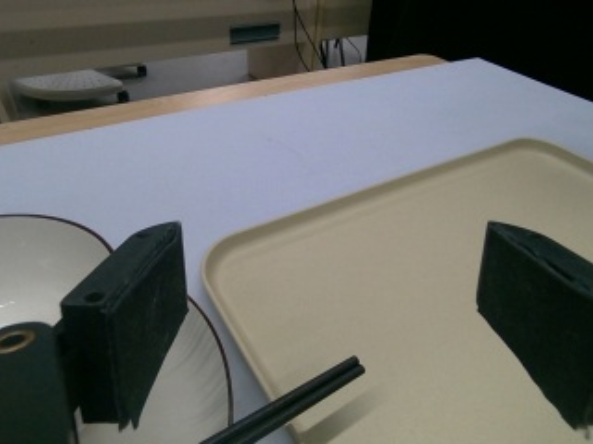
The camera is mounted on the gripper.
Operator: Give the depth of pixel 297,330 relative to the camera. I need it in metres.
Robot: Maybe 0.228 m.
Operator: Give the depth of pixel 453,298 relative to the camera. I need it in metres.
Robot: Maybe 0.254 m.
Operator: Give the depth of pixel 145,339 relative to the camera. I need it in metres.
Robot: Maybe 0.076 m.
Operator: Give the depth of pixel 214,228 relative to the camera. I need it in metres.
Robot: Maybe 0.292 m.
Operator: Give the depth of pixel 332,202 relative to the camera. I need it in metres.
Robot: Maybe 0.306 m.
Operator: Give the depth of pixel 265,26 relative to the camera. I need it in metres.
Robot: Maybe 1.474 m.
